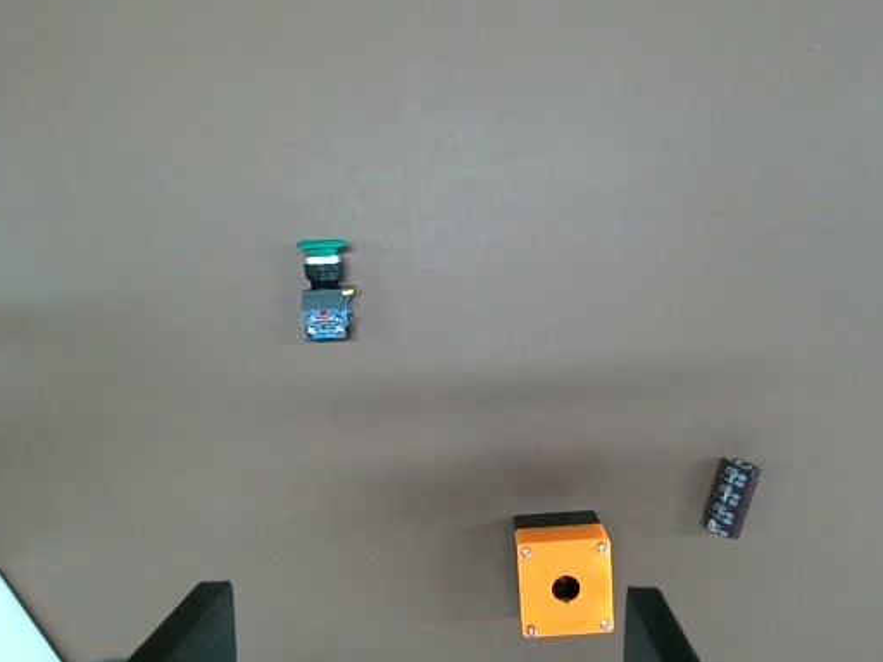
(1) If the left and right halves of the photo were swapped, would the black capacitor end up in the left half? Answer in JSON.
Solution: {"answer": "yes"}
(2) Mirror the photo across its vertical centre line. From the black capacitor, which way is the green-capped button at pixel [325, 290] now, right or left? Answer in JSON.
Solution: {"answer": "right"}
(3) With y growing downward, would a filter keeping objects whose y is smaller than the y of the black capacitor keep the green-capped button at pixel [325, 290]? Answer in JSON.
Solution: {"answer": "yes"}
